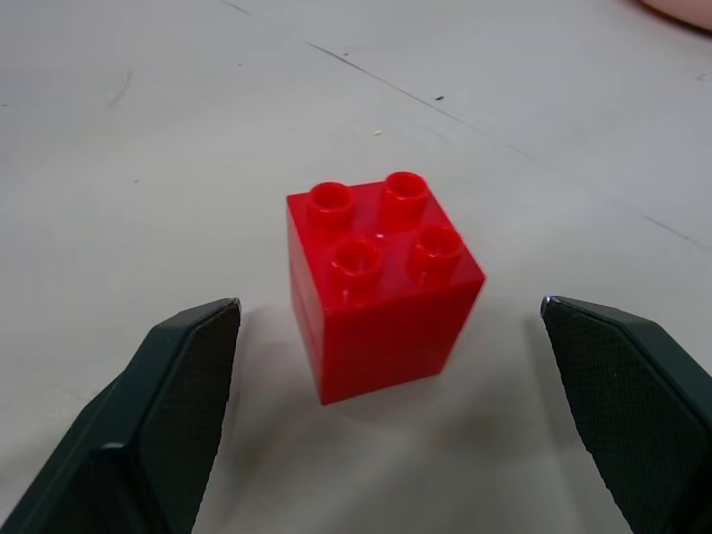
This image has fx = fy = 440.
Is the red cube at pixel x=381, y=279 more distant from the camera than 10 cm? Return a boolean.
False

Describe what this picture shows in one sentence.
A red studded toy block sits on a scuffed white surface between two dark gripper fingers.

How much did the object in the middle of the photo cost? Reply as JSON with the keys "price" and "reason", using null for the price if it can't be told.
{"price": null, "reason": "The photo does not show what the object cost, so I can't tell."}

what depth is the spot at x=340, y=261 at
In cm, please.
About 7.6 cm

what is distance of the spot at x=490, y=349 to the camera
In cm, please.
About 10.5 cm

